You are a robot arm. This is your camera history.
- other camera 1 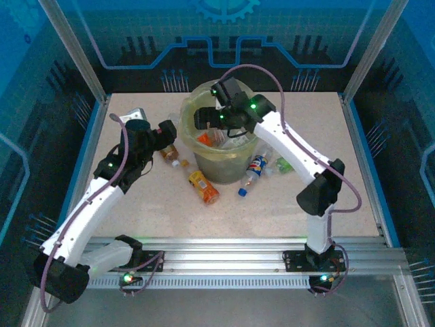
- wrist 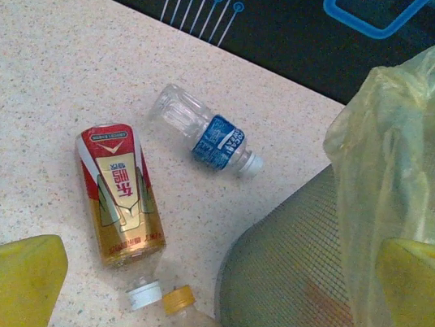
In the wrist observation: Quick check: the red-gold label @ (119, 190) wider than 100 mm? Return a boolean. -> False
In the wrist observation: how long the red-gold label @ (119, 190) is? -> About 137 mm
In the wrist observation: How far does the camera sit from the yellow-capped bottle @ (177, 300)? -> About 298 mm
